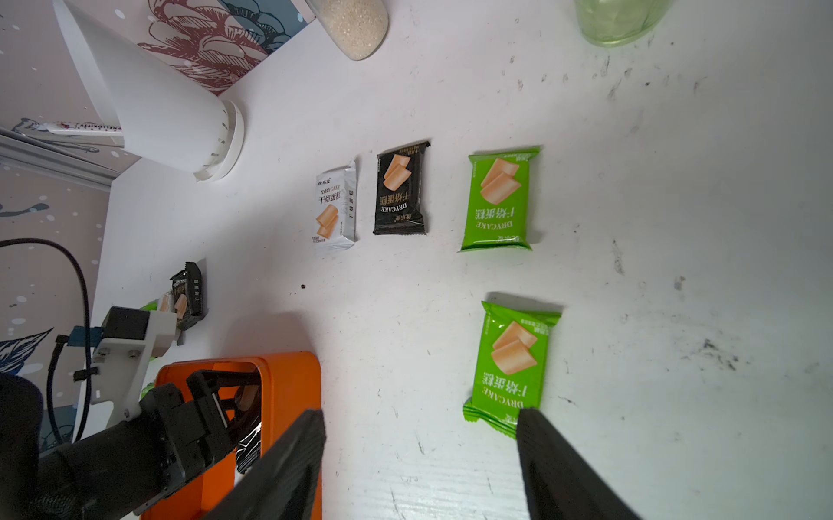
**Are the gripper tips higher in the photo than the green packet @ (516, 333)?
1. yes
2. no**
2

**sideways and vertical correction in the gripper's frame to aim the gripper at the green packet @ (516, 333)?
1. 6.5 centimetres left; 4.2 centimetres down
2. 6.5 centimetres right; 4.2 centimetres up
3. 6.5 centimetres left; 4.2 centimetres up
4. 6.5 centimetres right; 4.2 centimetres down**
4

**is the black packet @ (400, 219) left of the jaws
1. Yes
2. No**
1

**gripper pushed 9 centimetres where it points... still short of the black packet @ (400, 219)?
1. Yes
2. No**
1

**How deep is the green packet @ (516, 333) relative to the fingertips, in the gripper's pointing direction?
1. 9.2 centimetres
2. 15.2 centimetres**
1

